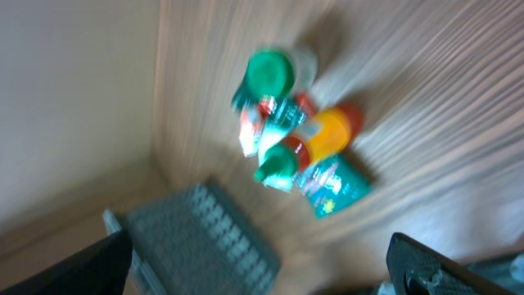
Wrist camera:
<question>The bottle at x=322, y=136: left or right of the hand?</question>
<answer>right</answer>
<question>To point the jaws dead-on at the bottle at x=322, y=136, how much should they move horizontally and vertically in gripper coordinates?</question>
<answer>72mm right and 46mm down</answer>
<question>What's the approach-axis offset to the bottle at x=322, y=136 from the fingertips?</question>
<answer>around 215mm</answer>
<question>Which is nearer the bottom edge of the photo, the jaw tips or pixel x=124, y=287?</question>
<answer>pixel x=124, y=287</answer>
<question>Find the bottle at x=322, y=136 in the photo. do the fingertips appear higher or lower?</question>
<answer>lower</answer>
